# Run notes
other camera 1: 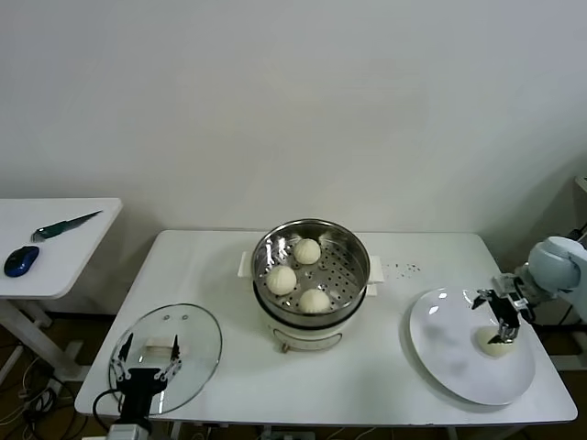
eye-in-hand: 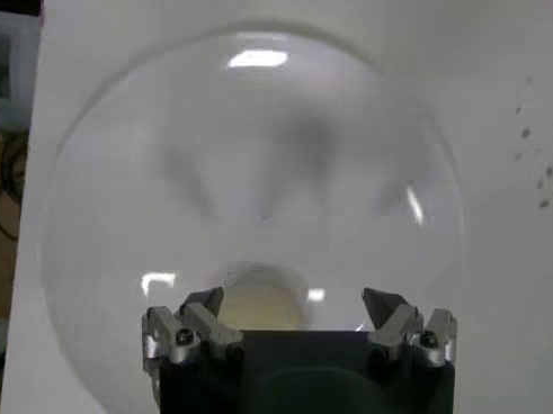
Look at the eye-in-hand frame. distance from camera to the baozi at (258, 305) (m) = 0.281
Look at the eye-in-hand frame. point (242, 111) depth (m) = 0.287
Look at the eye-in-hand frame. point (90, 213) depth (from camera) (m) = 0.272
